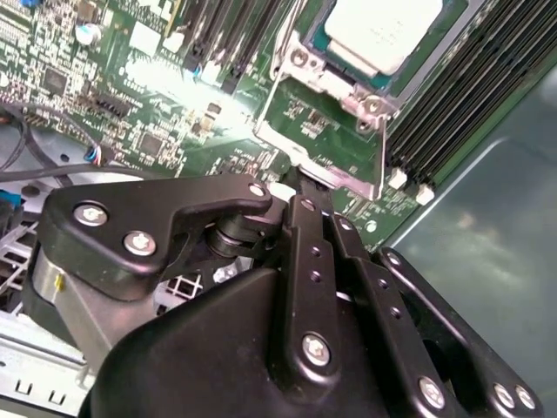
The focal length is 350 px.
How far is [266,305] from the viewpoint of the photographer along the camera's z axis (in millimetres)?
81

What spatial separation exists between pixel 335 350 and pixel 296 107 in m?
0.148

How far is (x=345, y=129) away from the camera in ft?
0.644

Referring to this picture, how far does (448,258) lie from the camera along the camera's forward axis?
0.615 ft

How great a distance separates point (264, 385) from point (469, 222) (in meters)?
0.162

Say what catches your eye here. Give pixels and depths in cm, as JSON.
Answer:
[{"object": "cpu", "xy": [383, 30], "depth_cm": 16.2}]

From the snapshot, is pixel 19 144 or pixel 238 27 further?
pixel 19 144

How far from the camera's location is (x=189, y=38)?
0.165 m

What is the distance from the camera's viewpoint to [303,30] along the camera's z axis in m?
0.168

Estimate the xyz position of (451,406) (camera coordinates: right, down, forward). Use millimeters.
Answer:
(34, 39, 66)

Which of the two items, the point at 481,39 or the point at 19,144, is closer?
the point at 481,39

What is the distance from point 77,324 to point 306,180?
10.7cm

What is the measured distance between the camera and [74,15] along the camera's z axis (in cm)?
16.9

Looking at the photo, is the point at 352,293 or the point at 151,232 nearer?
the point at 151,232

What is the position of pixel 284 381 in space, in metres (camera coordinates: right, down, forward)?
(0.001, 0.032, 0.062)

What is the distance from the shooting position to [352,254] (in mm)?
113

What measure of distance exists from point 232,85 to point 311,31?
0.151 ft

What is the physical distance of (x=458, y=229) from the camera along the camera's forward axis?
0.187m
